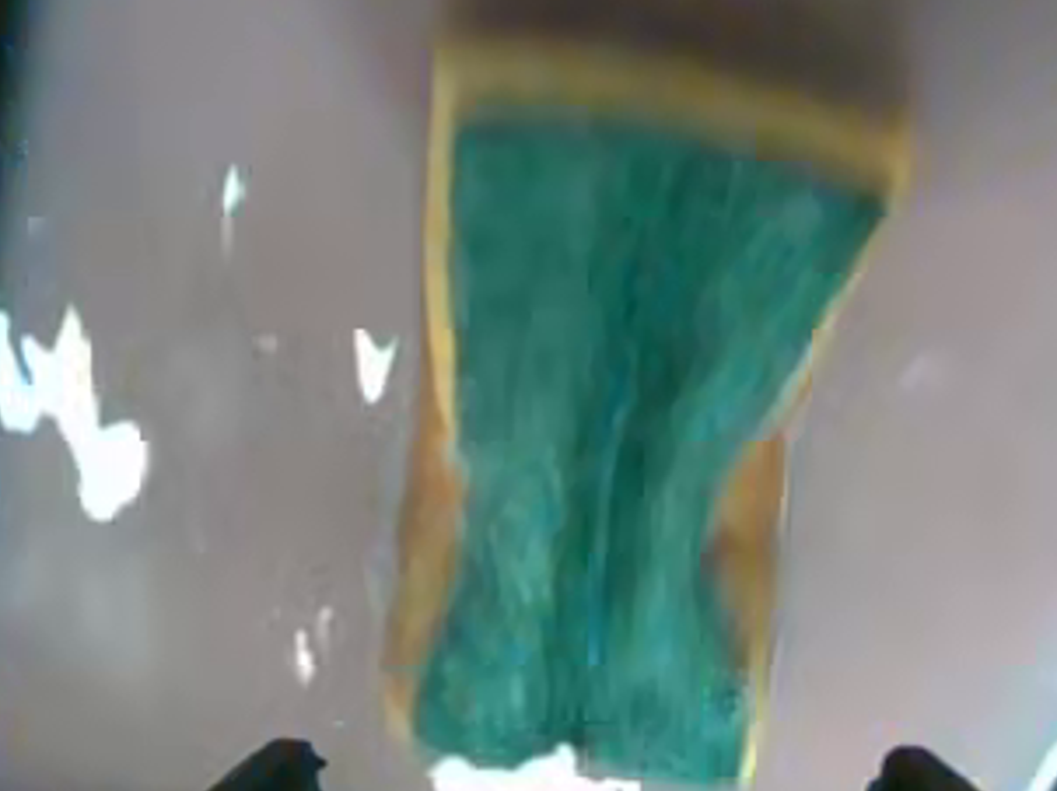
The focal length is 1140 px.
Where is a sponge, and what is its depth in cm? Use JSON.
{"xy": [652, 194], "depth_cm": 10.8}
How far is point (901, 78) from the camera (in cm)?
13.3
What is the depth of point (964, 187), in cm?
13.9
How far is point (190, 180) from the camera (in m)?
0.136
